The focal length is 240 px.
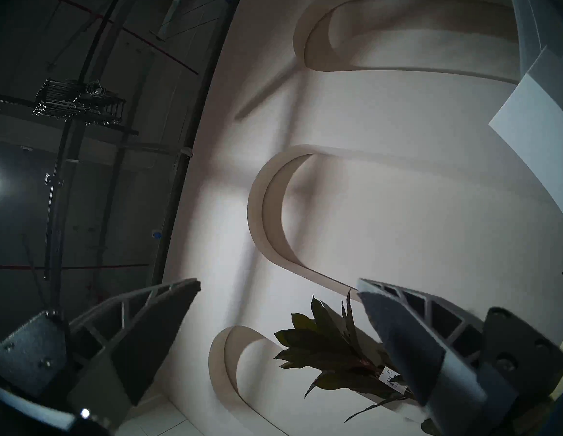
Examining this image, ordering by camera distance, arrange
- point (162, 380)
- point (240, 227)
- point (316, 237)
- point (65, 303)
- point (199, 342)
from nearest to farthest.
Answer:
point (316, 237)
point (240, 227)
point (199, 342)
point (162, 380)
point (65, 303)

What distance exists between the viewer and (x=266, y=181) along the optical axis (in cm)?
178.3

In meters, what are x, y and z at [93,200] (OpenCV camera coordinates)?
(-2.683, -0.249, 3.046)

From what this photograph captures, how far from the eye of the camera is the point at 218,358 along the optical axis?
188.7 centimetres

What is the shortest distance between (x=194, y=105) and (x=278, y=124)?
1.014m

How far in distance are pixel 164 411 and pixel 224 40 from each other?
11.561 feet

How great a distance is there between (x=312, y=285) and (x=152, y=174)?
11.175 feet

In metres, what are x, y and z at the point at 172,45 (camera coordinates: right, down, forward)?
(-1.712, -2.713, 3.285)

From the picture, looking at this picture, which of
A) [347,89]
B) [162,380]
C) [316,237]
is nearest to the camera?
[347,89]

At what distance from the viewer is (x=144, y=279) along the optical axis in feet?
12.584

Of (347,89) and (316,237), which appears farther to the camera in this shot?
(316,237)

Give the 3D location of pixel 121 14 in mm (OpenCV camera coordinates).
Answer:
(-2134, -2721, 2435)

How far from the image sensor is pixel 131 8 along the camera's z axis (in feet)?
8.219

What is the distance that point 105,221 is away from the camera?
10.635 ft

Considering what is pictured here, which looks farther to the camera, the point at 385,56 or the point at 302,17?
the point at 302,17

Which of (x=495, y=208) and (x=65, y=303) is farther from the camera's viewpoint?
(x=65, y=303)

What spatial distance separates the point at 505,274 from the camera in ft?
3.332

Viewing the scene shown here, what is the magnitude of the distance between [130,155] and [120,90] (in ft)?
3.118

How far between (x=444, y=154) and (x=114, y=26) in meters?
3.998

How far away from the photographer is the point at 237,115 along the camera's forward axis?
1830mm

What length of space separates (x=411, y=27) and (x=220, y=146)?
164.3 cm

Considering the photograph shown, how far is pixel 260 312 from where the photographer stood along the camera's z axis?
155.2 centimetres

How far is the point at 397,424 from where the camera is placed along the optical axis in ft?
3.802
